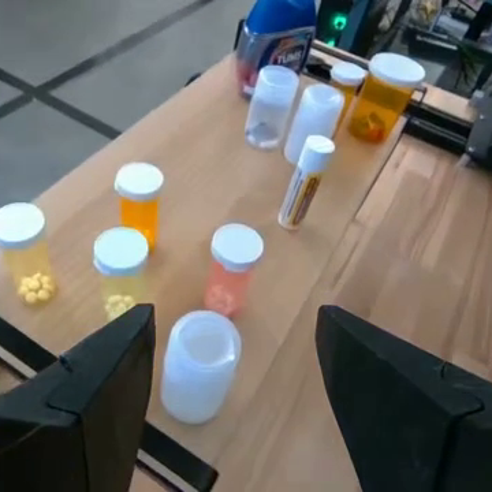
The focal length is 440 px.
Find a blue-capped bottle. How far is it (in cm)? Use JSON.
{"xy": [275, 41], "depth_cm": 38.0}
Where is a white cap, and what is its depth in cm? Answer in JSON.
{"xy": [17, 223], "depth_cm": 21.8}
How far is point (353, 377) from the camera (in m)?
0.09
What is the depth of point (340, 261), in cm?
50.5
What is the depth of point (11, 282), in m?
0.27
